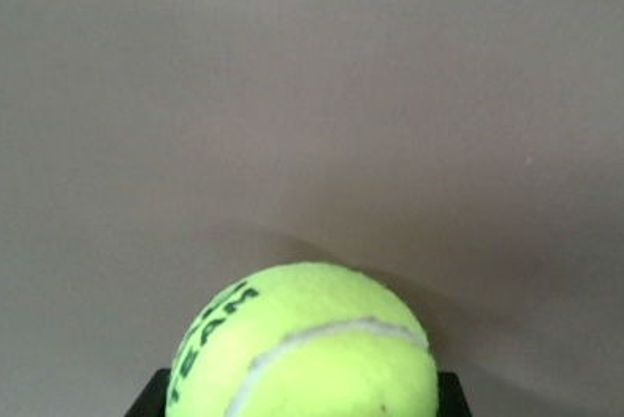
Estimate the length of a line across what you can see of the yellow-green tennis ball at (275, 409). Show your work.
Actual size ≈ 5.7 cm
Endpoints: (167, 409), (436, 409)
Apparent size = 436 - 167 = 269 px
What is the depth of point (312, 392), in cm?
11.9
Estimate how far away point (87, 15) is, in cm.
16.2
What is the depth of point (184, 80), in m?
0.162
